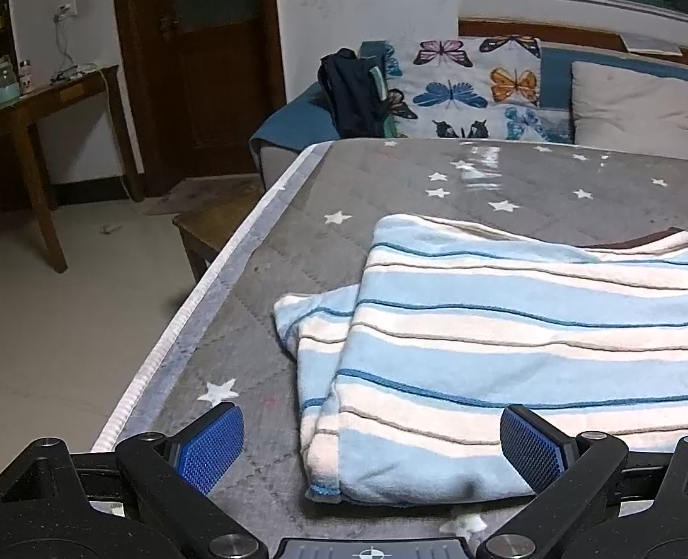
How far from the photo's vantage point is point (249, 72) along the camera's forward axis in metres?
2.25

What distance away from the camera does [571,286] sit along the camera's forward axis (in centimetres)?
27.0

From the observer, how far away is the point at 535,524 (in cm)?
6.2

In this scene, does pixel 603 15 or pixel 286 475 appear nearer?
pixel 286 475

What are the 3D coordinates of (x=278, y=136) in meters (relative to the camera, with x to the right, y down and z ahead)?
(-0.189, -0.408, 1.299)

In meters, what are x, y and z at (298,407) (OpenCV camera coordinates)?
(-0.024, 0.066, 0.238)

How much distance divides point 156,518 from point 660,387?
235 mm

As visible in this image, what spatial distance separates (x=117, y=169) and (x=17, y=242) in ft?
2.40

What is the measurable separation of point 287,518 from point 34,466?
0.423 ft

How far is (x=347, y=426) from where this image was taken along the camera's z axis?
17.9cm

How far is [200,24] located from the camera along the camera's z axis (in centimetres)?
217.0

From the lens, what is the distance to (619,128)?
1506 millimetres

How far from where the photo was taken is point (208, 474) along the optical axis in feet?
0.36

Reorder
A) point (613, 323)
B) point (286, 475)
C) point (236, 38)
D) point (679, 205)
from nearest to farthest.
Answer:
point (286, 475) → point (613, 323) → point (679, 205) → point (236, 38)

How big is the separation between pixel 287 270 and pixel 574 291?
8.10 inches

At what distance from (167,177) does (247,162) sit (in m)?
0.46

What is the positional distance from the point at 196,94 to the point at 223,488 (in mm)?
2558

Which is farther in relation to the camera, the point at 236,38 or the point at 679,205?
the point at 236,38

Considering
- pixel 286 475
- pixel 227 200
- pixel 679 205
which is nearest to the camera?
pixel 286 475

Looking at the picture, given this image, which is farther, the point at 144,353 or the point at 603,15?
the point at 603,15

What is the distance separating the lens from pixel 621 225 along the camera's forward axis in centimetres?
38.0

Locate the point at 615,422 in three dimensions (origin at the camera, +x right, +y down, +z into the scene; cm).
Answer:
(12.5, 6.5, 18.4)

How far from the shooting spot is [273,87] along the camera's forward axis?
2053mm
